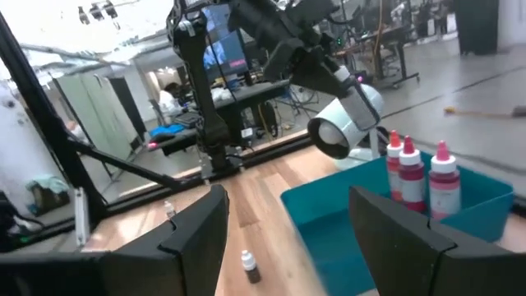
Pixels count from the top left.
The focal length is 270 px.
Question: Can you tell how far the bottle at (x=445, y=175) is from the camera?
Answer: 13.4in

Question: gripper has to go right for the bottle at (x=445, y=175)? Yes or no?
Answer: yes

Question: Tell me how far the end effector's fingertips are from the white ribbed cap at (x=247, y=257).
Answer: 11.4in

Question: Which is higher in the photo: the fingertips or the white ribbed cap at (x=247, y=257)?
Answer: the fingertips

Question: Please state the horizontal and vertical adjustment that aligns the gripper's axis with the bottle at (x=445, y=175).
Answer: right by 8.8in / down by 3.8in

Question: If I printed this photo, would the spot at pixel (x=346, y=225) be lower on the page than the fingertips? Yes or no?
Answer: yes

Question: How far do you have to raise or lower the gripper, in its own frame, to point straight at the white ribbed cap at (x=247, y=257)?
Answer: down by 8.4in

